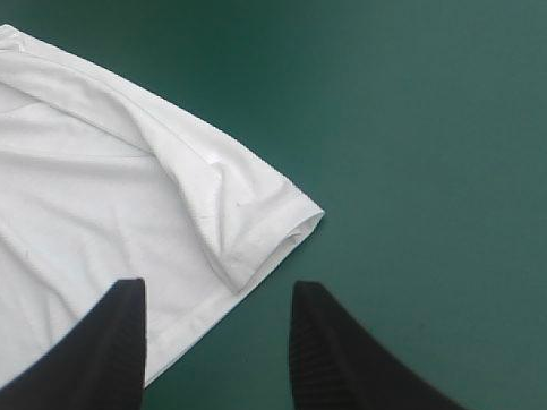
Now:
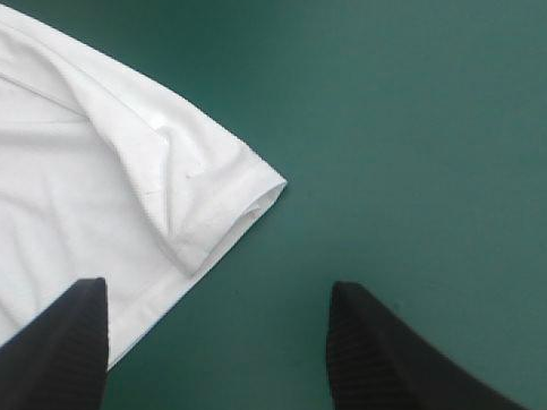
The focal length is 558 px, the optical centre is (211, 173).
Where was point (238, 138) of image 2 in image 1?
[282, 174]
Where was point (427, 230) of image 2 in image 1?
[449, 259]
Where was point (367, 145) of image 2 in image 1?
[396, 184]
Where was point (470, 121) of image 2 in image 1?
[487, 167]
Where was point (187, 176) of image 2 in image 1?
[237, 205]
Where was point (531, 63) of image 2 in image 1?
[540, 120]
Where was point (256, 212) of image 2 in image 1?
[297, 237]
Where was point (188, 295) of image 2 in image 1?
[235, 309]
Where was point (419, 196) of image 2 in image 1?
[442, 229]
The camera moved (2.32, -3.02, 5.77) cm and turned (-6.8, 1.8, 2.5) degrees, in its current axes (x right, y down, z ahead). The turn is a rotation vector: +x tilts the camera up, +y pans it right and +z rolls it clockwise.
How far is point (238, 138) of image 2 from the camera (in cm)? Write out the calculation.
Match in image 1: (282, 174)
Lens distortion: small
Corrected for the turn = (282, 174) rotated by (6.8, -1.8, -2.5) degrees = (263, 105)
Disparity in y = 105 - 138 = -33 px
Pixels from centre = 105 - 173 = -68 px
Depth = (focal length * move down - pixels from centre * move ahead) / disparity = (558 * (-3.02) - (-68) * 5.77) / (-33) = (-1685.16 - (-392.36)) / (-33) = -1292.8 / (-33) = 39.2 cm
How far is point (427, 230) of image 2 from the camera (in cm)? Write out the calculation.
Match in image 1: (449, 259)
Lens distortion: small
Corrected for the turn = (449, 259) rotated by (6.8, -1.8, -2.5) degrees = (428, 182)
Disparity in y = 182 - 230 = -48 px
Pixels from centre = 182 - 173 = 9 px
Depth = (focal length * move down - pixels from centre * move ahead) / disparity = (558 * (-3.02) - 9 * 5.77) / (-48) = (-1685.16 - 51.93) / (-48) = -1737.09 / (-48) = 36.2 cm
